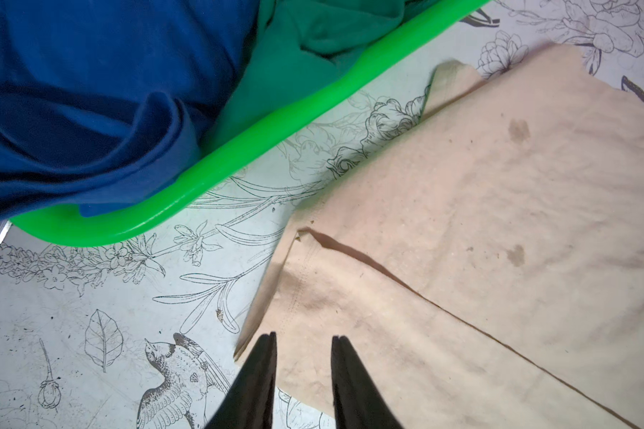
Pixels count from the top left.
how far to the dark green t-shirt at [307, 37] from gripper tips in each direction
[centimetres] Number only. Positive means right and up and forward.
(0.1, 10.6, 8.5)
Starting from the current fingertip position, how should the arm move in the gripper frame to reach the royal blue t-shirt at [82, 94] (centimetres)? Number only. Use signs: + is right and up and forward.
(-10.9, 8.3, 6.7)
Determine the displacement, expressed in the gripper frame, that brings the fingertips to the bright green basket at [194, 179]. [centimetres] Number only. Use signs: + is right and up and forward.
(-6.0, 4.3, 6.3)
